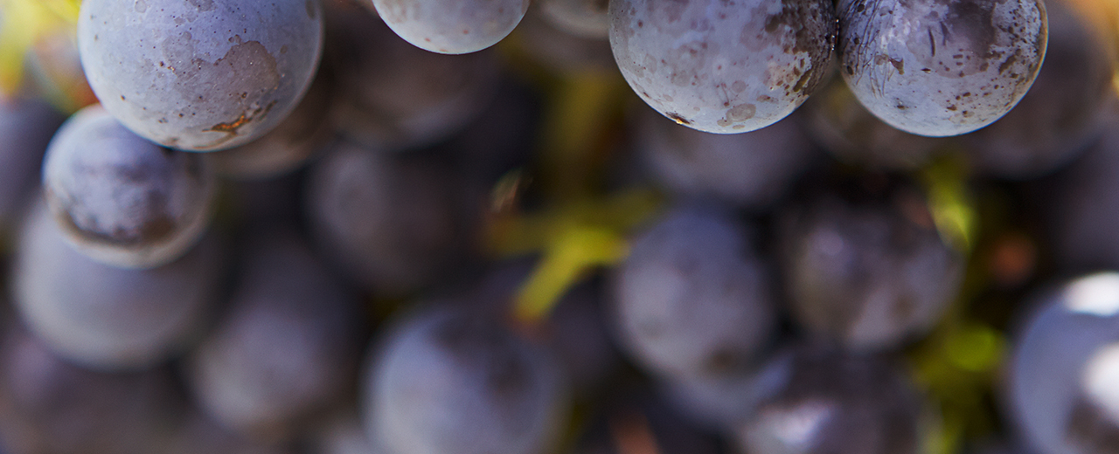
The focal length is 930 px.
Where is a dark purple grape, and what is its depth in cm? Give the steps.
Location: (111, 299)
Edge pixels: (12, 282), (207, 315)
Apparent span = √((207 - 12)² + (315 - 282)²) = 198 px
Real span ≈ 1.4 cm
Distance from the camera = focal length · real span / apparent span = 930 · 1.4 / 198 = 6.6 cm
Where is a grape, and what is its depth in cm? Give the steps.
Location: (276, 341)
Edge pixels: (247, 435), (308, 247)
Apparent span = √((308 - 247)² + (435 - 247)²) = 198 px
Real span ≈ 1.4 cm
Distance from the camera = focal length · real span / apparent span = 930 · 1.4 / 198 = 6.6 cm
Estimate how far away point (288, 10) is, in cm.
4.4
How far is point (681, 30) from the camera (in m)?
0.040
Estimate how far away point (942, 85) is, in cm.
4.0
